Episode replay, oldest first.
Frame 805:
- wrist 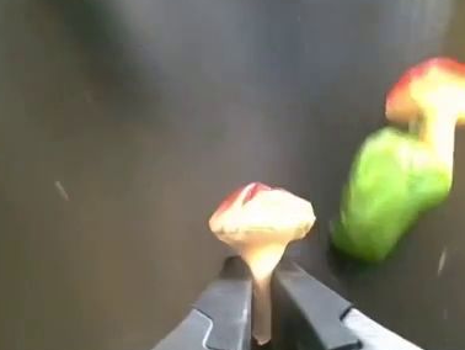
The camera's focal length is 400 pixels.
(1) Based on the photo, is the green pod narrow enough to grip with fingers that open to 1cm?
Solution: no
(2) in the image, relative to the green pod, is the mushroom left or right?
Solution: left
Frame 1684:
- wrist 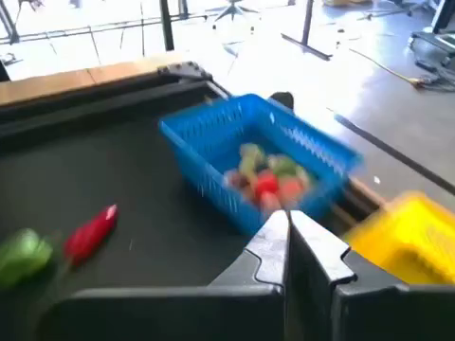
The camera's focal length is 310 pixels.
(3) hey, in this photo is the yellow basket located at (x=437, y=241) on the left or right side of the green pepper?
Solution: right
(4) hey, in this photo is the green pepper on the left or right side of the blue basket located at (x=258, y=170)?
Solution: left
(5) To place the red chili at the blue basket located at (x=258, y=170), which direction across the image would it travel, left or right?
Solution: right
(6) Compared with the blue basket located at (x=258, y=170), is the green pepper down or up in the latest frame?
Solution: down
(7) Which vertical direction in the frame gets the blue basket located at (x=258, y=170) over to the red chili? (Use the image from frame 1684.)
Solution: down
